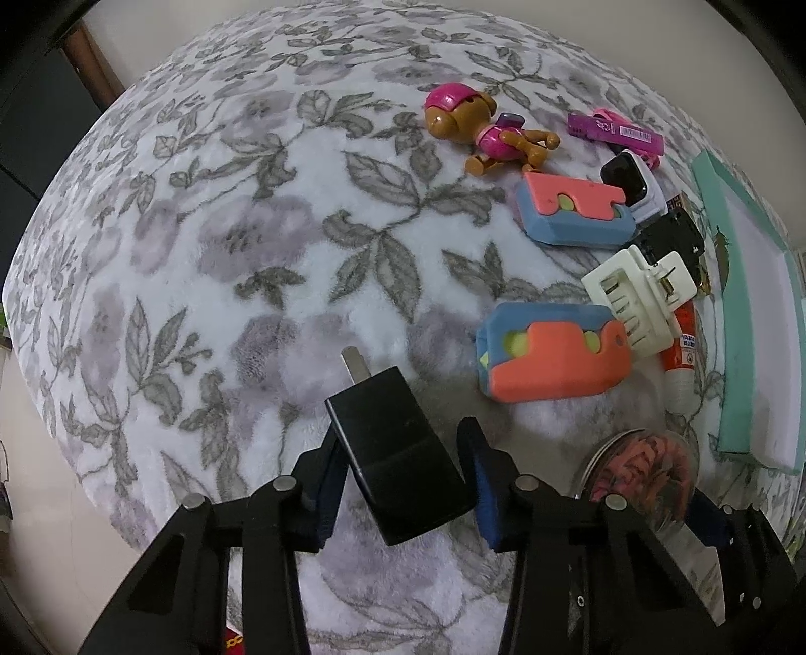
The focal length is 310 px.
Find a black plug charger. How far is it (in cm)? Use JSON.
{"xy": [412, 487], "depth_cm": 8.8}
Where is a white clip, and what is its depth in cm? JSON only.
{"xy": [642, 294], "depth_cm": 10.7}
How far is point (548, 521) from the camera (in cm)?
6.1
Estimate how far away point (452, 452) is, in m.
0.123
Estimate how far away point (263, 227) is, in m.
0.145
